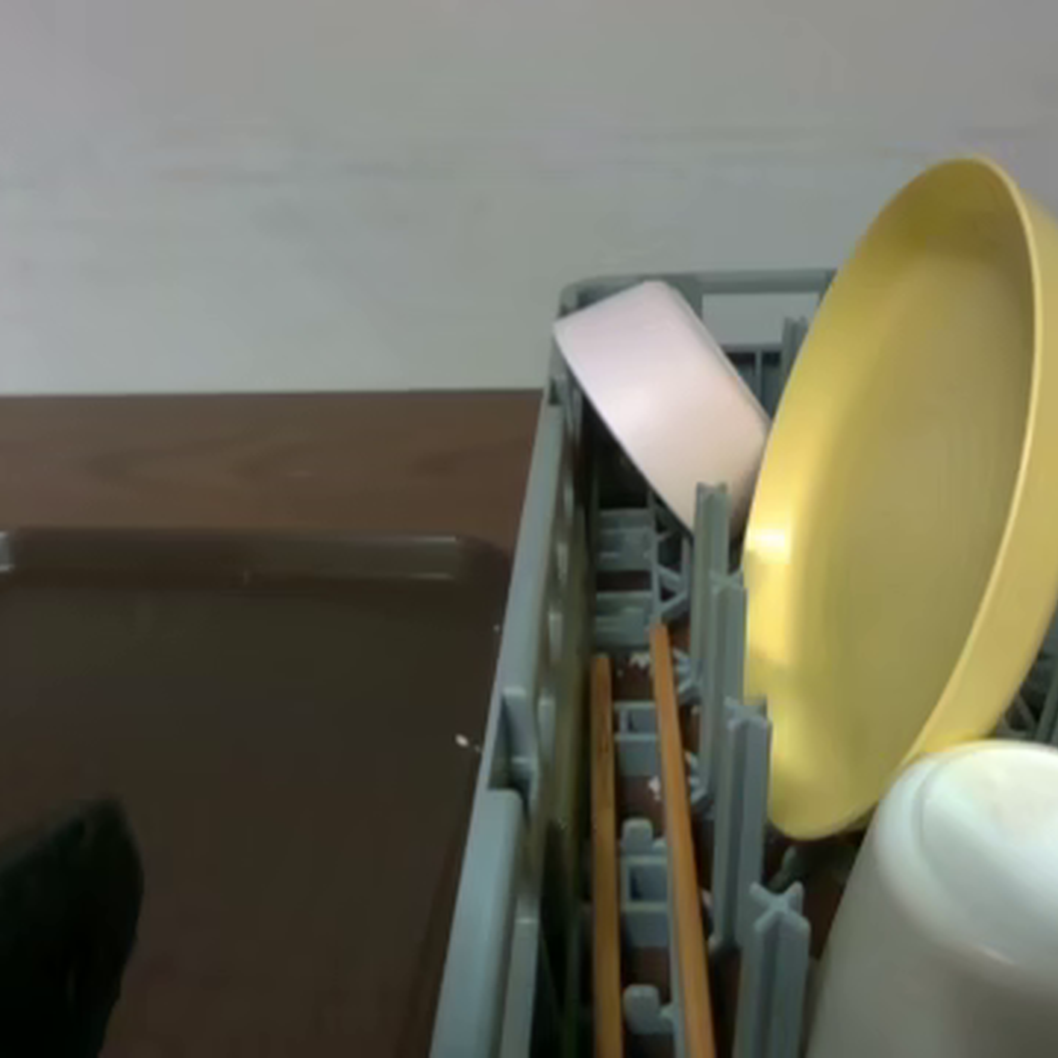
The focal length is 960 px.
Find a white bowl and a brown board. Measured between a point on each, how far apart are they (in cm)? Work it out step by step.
White bowl: pixel (671, 398), depth ≈ 34.6 cm
Brown board: pixel (227, 677), depth ≈ 37.9 cm
Difference in the image plane ≈ 20.4 cm
Depth difference = 37.9 - 34.6 = 3.3 cm
Straight-line distance = √(difference in the image plane² + depth difference²) = √(20.4² + 3.3²) = 20.7 cm
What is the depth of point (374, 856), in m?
0.30
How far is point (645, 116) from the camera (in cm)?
52.8
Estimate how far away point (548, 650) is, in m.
0.25
